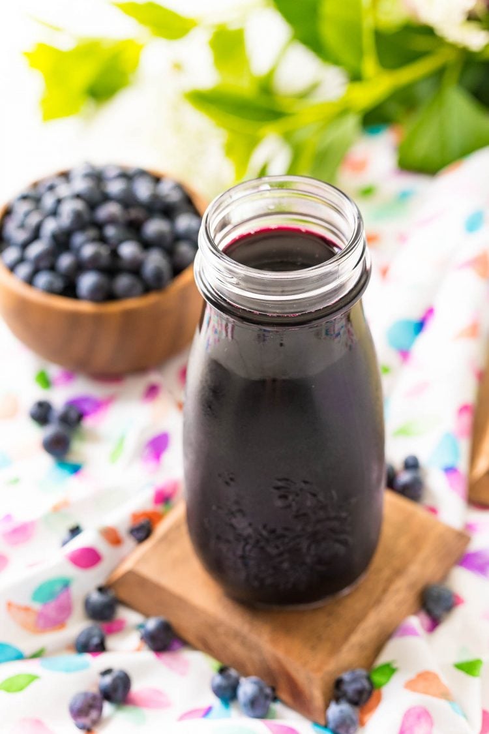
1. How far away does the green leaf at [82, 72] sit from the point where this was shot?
approximately 76.2 centimeters
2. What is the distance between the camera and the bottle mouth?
approximately 49.3 centimeters
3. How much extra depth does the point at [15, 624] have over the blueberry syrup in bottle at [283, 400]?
approximately 8.8 centimeters
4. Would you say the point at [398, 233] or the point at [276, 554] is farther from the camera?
the point at [398, 233]
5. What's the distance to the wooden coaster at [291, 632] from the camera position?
approximately 53.5 centimeters
